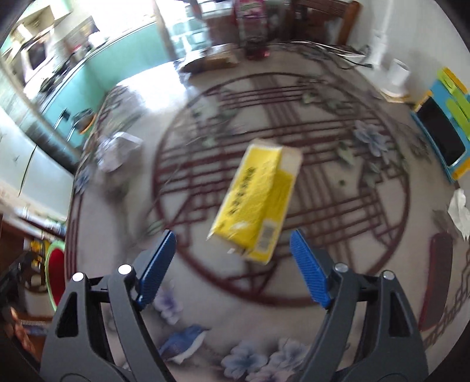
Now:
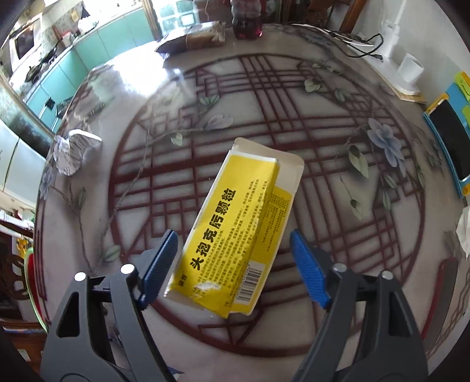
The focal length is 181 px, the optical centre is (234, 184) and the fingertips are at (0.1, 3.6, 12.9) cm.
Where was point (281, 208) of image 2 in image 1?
[286, 185]
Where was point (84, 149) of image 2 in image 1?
[127, 148]
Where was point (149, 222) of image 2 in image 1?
[189, 200]
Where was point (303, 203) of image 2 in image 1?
[302, 182]
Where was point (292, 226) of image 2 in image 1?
[295, 199]
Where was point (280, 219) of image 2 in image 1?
[285, 192]
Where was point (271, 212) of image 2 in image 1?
[280, 186]
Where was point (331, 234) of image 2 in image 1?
[324, 205]
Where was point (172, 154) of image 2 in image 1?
[205, 152]
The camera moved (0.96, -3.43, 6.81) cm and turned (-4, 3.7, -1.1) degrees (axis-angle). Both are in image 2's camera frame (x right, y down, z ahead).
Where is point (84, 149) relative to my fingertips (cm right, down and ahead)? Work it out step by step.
Match in image 1: (127, 148)
Lens distortion: too large to triangulate
Estimated depth ≈ 18.9 cm
Right of the camera ≈ -21.3 cm
Down from the camera ≈ -5.0 cm
From the fingertips = (right, down, depth) - fingertips = (-21.3, -5.0, 18.9) - (0.1, 3.6, 12.9) = (-21.4, -8.6, 6.0) cm
Is that point where the fingertips would close? no
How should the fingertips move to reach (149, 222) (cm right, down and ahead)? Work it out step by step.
Match in image 1: (189, 200)
Lens distortion: too large to triangulate
Estimated depth ≈ 16.3 cm
Right of the camera ≈ -8.3 cm
Down from the camera ≈ 3.8 cm
From the fingertips = (right, down, depth) - fingertips = (-8.3, 3.8, 16.3) - (0.1, 3.6, 12.9) = (-8.4, 0.2, 3.4) cm
Is that point where the fingertips would close? no
